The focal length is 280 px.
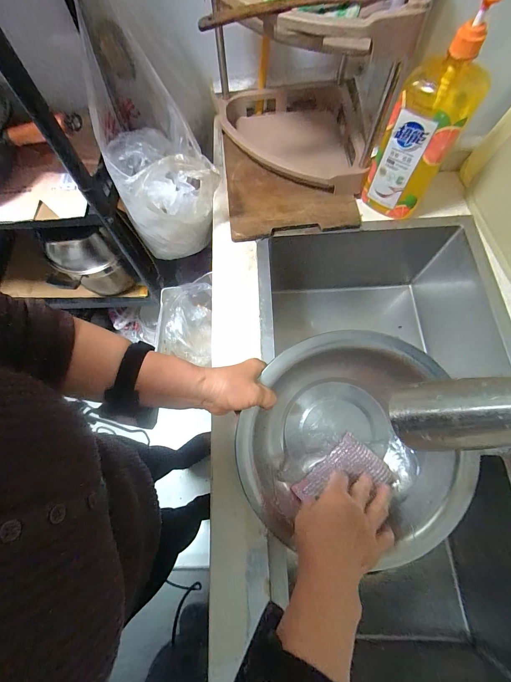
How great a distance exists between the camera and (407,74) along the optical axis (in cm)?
44.3

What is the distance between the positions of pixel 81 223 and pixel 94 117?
0.202 meters

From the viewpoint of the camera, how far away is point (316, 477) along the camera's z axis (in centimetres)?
40.3

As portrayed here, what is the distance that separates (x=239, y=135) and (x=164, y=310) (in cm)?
42.3

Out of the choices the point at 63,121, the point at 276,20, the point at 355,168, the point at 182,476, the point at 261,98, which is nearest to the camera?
the point at 276,20

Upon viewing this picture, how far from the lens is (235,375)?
32.8 cm

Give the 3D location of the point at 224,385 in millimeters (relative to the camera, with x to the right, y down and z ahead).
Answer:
(-37, 53, 321)

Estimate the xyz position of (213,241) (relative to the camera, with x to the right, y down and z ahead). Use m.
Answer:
(-0.092, -0.206, 0.608)

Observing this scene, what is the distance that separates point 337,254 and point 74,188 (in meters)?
0.612

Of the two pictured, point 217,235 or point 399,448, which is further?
point 217,235

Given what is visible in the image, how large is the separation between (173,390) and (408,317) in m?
0.640

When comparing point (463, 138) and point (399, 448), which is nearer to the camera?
point (399, 448)

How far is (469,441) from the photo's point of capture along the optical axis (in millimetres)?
189

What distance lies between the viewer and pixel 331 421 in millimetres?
430

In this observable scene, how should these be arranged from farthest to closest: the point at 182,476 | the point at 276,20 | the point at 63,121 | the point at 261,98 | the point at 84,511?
1. the point at 182,476
2. the point at 261,98
3. the point at 63,121
4. the point at 276,20
5. the point at 84,511

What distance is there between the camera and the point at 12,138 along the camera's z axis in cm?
53.5

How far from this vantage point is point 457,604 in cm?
49.9

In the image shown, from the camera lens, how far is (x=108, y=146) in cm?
54.0

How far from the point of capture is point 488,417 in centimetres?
17.6

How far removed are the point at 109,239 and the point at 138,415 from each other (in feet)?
2.055

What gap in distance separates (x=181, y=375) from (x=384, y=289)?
0.651 m

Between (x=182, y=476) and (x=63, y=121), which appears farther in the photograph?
(x=182, y=476)

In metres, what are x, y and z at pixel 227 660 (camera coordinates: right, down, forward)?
(-0.036, 0.410, 0.338)
